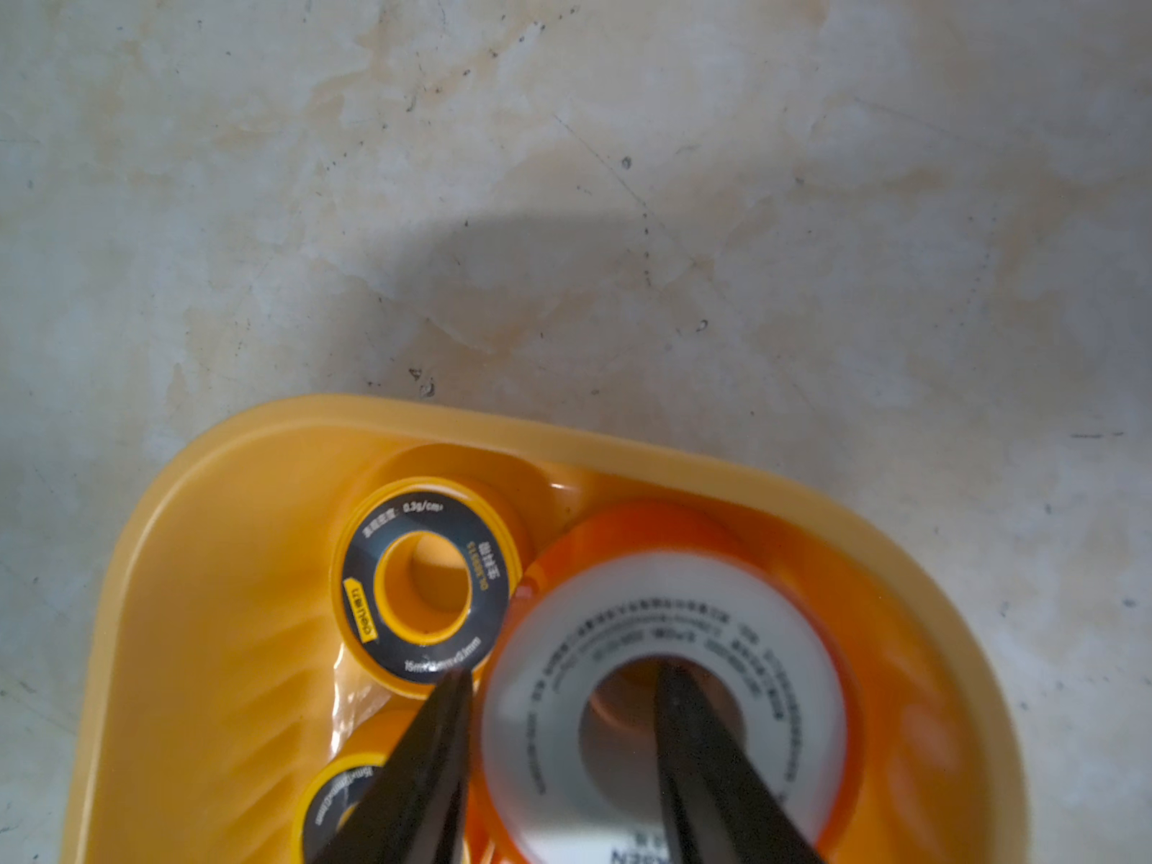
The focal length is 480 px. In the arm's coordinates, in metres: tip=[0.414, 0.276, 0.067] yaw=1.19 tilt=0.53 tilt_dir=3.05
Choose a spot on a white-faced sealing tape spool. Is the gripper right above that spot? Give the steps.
White-faced sealing tape spool: at (652, 604)
Where the gripper would land: (549, 698)
Error right in the picture ~ 0.020 m
Error up in the picture ~ 0.020 m
Picture right, in the arm's axes = (cos(yaw), sin(yaw)) = (cos(1.19), sin(1.19)) = (0.372, 0.928)
Picture up, in the arm's axes = (-sin(yaw), cos(yaw)) = (-0.928, 0.372)
Move = error right * picture right + error up * picture up = 0.020 * (0.372, 0.928) + 0.020 * (-0.928, 0.372) = (-0.011, 0.026) m
New position = tip + move = (0.414, 0.276) + (-0.011, 0.026) = (0.403, 0.302) m
Length of the move = sqrt((-0.011)**2 + 0.026**2) = 0.028 m
Lined up (within 0.02 m)? 0.028 >= 0.02, so no
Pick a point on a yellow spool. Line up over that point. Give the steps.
Yellow spool: at (431, 553)
Where the gripper would land: (549, 698)
Error right in the picture ~ -0.042 m
Error up in the picture ~ 0.017 m
Picture right, in the arm's axes = (cos(yaw), sin(yaw)) = (cos(1.19), sin(1.19)) = (0.372, 0.928)
Picture up, in the arm's axes = (-sin(yaw), cos(yaw)) = (-0.928, 0.372)
Move = error right * picture right + error up * picture up = -0.042 * (0.372, 0.928) + 0.017 * (-0.928, 0.372) = (-0.031, -0.033) m
New position = tip + move = (0.414, 0.276) + (-0.031, -0.033) = (0.383, 0.243) m
Length of the move = sqrt((-0.031)**2 + (-0.033)**2) = 0.045 m
Lined up before moving (within 0.02 m)? 0.045 >= 0.02, so no
